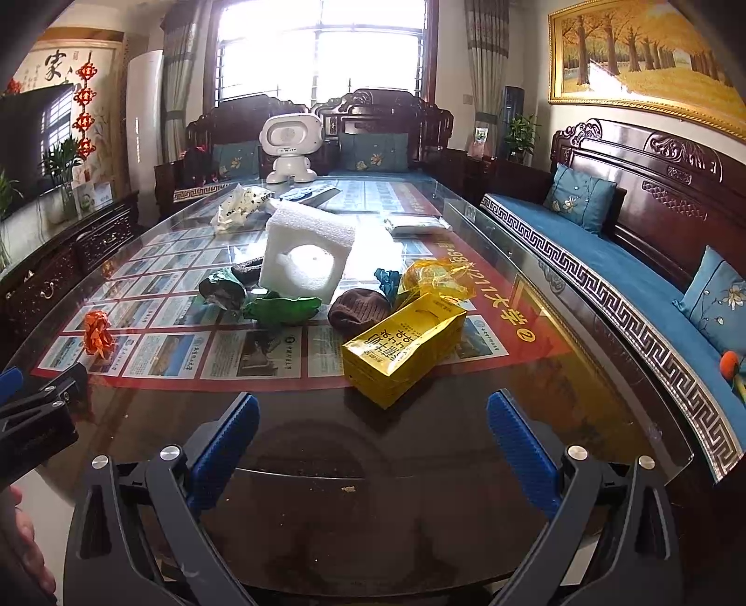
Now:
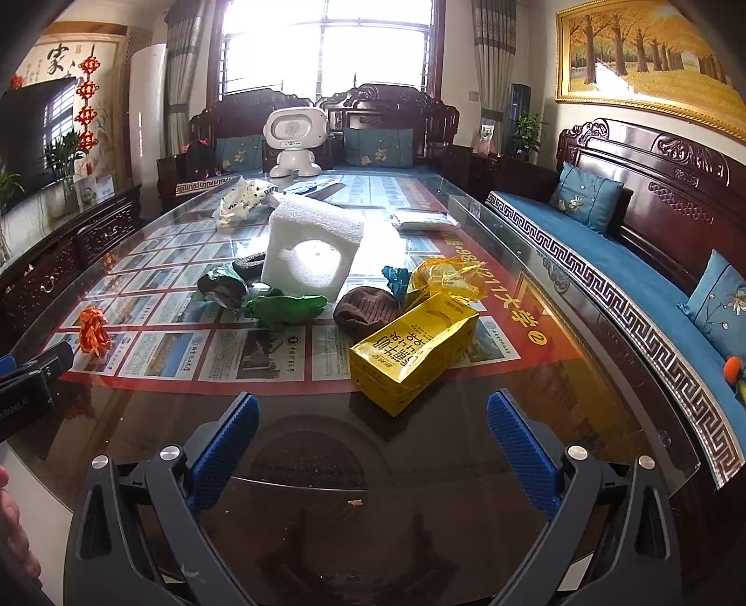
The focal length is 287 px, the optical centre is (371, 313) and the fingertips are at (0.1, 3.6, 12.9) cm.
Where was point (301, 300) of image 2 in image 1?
[297, 302]
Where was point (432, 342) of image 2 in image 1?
[421, 339]
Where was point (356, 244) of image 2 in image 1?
[348, 248]
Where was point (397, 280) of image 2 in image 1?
[388, 282]
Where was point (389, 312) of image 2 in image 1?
[381, 312]
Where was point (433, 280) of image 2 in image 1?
[424, 282]
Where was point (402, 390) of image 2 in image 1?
[392, 383]
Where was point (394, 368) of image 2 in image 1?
[384, 363]
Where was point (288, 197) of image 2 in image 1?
[284, 204]
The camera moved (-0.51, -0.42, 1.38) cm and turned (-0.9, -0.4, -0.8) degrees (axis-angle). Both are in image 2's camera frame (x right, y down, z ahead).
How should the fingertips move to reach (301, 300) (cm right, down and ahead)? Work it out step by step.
Same point in image 1: (297, 302)
Lens distortion: small
With the camera's turn undone = (297, 302) rotated by (0.9, 0.4, 0.8) degrees = (299, 296)
Shift in y = 296 - 300 = -4 px, too small to triangulate
Depth by eye ≈ 25.7 cm
Right of the camera = (x - centre x) × depth / focal length = (301 - 371) × 25.7 / 287 = -6.3 cm
Down from the camera = (y - centre y) × depth / focal length = (300 - 313) × 25.7 / 287 = -1.2 cm
Offset = (right, down, depth) - fingertips = (-6.3, -1.2, 25.7) - (0.1, 3.6, 12.9) = (-6.4, -4.8, 12.8) cm
Between the fingers? no
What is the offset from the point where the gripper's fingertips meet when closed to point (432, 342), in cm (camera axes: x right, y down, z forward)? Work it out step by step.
Same point in image 1: (421, 339)
Lens distortion: small
With the camera's turn undone = (421, 339) rotated by (0.9, 0.4, 0.8) degrees = (423, 335)
Shift in x = 423 - 432 = -9 px, too small to triangulate
Depth by eye ≈ 21.5 cm
Right of the camera ≈ 4.7 cm
Down from the camera ≈ 2.3 cm
Offset = (right, down, depth) - fingertips = (4.7, 2.3, 21.5) - (0.1, 3.6, 12.9) = (4.6, -1.3, 8.6) cm
Between the fingers? no
